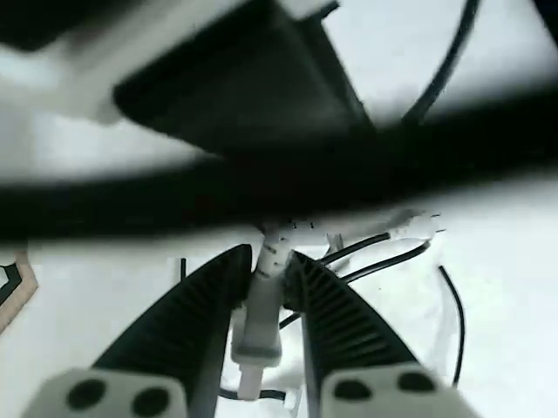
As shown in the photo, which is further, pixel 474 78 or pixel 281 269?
pixel 474 78

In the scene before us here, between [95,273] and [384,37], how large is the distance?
29.4cm

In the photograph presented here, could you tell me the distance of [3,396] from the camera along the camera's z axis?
21.3cm

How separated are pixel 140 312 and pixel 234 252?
0.459ft

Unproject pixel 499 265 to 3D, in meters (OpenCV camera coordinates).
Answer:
(0.171, 0.045, 0.318)

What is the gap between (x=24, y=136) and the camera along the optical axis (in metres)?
0.247

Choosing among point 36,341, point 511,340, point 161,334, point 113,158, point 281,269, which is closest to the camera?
point 161,334

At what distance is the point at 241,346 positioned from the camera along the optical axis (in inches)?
4.78

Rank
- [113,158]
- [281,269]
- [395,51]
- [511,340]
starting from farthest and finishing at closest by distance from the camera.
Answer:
1. [395,51]
2. [511,340]
3. [113,158]
4. [281,269]

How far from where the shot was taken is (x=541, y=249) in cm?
33.3

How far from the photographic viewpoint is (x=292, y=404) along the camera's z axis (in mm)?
251

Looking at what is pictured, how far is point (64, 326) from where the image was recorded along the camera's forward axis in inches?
9.02

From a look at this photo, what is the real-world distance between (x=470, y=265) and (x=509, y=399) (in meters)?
0.102

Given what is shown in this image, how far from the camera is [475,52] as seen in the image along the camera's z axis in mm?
366

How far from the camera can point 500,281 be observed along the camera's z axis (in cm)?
31.5

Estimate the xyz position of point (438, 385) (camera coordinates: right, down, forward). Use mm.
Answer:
(29, 33, 75)

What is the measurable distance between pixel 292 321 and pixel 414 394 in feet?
0.645

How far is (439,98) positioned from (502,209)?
10.8 cm

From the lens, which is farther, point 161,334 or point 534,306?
point 534,306

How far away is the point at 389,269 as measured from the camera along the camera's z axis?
293mm

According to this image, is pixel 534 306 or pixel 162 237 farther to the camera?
pixel 534 306

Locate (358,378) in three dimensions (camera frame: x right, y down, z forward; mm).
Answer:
(14, 33, 77)

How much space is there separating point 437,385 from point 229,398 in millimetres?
198
